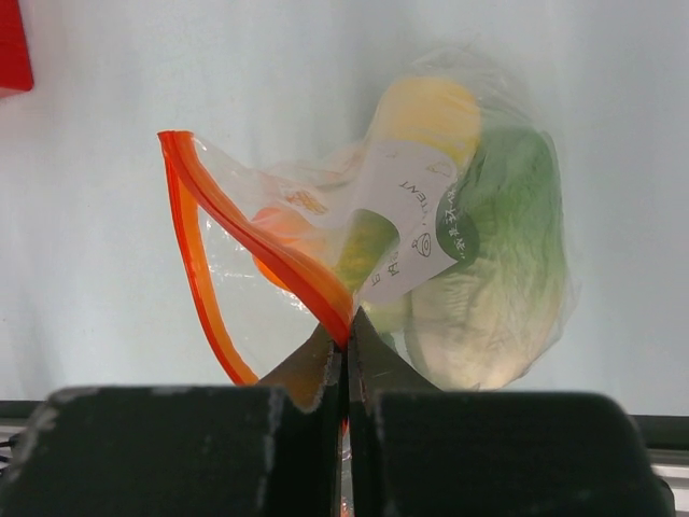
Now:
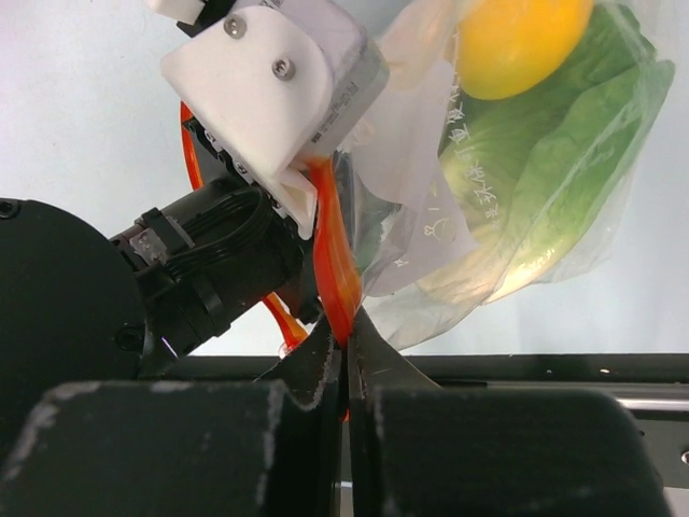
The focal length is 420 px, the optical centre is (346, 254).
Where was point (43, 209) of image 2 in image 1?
moved
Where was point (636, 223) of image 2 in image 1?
[593, 283]
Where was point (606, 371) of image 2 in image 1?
hidden
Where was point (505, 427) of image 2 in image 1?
on the gripper
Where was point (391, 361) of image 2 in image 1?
on the gripper
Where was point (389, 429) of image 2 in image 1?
on the gripper
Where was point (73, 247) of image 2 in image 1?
moved
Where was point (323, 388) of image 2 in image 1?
on the gripper
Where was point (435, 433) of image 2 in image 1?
on the gripper
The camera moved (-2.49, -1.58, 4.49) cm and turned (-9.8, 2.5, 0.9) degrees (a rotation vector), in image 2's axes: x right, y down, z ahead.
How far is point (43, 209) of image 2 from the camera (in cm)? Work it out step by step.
Same point in image 1: it moved, so can't triangulate
Estimated depth ≈ 14.1 cm
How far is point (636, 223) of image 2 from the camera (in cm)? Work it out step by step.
Same point in image 1: (593, 283)
Lens distortion: small
Corrected for the turn = (593, 283) rotated by (9.8, -2.5, -0.9) degrees = (570, 207)
Parallax in x = 570 − 636 = -66 px
Pixels from centre = 570 − 346 = 224 px
Depth = (focal length × move right − pixels from centre × move ahead) ÷ parallax = (420 × (-2.49) − 224 × 4.49) ÷ (-66) = (-1045.8 − 1005.76) ÷ (-66) = -2051.56 ÷ (-66) = 31.1 cm
